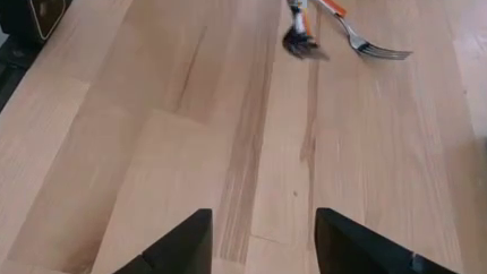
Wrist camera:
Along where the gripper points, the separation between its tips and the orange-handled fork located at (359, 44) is 32 cm.
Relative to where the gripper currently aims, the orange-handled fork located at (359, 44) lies 13 cm right and 3 cm up.
